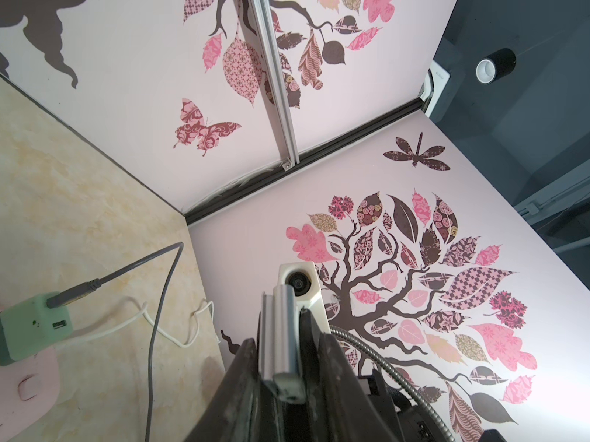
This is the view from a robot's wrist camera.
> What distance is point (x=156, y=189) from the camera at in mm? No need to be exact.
It's 726mm away.
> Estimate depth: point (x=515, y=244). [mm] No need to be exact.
The camera is 736mm from point (x=515, y=244).
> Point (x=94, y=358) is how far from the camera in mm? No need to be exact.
307mm.
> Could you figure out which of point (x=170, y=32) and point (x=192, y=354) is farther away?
Point (x=192, y=354), it's more distant.
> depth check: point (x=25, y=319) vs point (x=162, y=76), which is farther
It's point (x=162, y=76).
